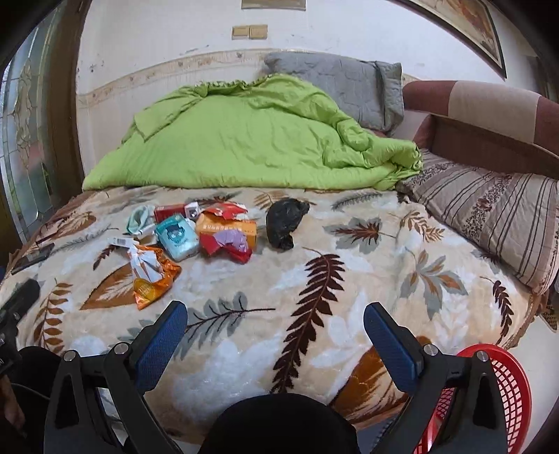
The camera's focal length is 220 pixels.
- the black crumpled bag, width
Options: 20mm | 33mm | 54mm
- 54mm
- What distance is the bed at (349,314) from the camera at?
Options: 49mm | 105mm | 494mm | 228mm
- 228mm
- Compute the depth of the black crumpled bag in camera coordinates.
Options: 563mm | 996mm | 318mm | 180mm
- 318mm
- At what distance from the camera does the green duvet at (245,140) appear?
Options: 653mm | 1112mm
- 653mm
